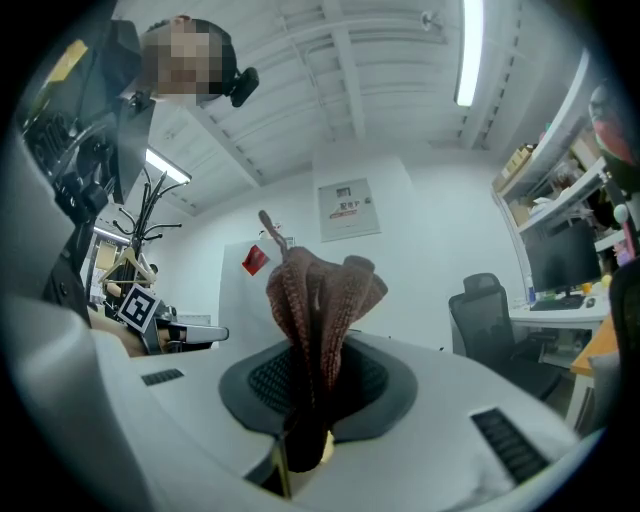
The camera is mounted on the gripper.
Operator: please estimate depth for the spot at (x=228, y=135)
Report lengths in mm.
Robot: 1346 millimetres
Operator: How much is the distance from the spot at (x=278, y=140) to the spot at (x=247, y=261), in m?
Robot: 1.556 metres
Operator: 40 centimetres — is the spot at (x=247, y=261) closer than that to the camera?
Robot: No
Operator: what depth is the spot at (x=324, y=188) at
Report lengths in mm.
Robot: 1385 millimetres
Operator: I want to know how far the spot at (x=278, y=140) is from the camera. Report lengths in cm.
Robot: 153.3 centimetres
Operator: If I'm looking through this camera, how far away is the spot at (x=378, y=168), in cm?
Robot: 129.4 centimetres
